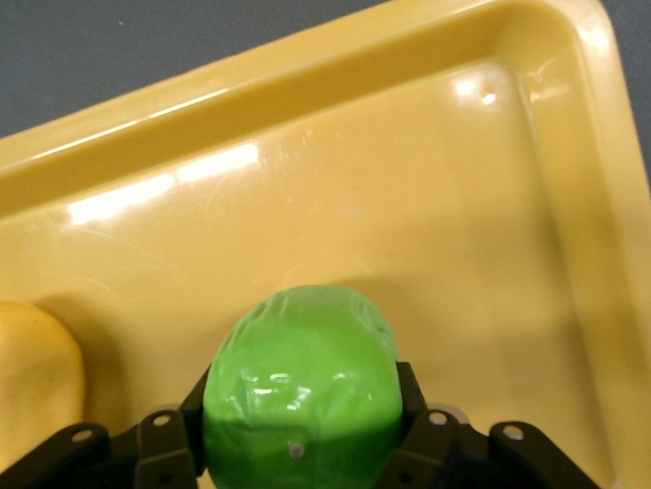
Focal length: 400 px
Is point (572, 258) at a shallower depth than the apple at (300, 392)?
No.

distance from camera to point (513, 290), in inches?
The depth is 7.3 in.

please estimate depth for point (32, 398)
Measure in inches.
Maybe 6.2 in.

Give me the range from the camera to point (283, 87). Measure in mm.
Somewhere near 158 mm.

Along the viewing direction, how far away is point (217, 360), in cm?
Estimated at 11.7 cm.

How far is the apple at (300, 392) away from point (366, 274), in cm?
The distance is about 9.3 cm.

